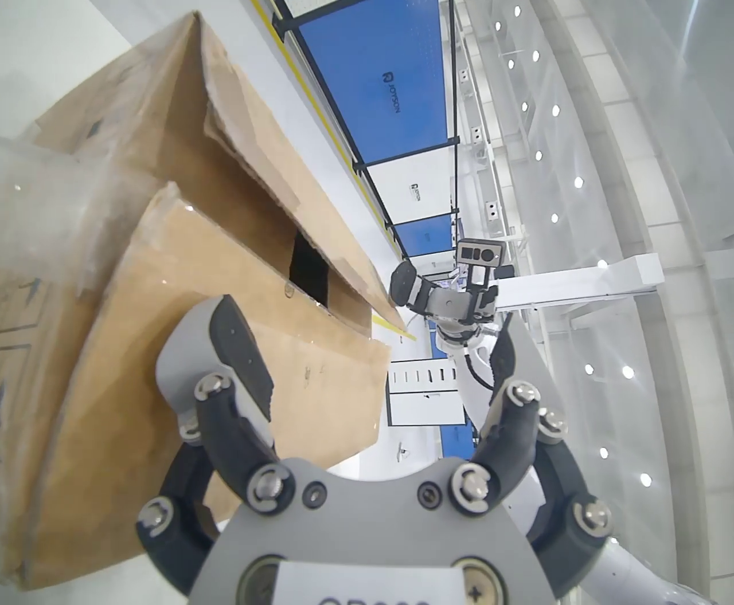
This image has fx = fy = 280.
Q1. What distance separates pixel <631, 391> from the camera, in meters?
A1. 5.231 m

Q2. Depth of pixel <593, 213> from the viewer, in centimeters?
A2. 563.9 cm

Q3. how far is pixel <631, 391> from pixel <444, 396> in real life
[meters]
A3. 5.054 m

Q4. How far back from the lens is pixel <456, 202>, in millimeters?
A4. 3641 mm

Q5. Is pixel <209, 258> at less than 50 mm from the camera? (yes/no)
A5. no

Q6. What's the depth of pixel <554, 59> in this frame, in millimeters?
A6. 5917 mm

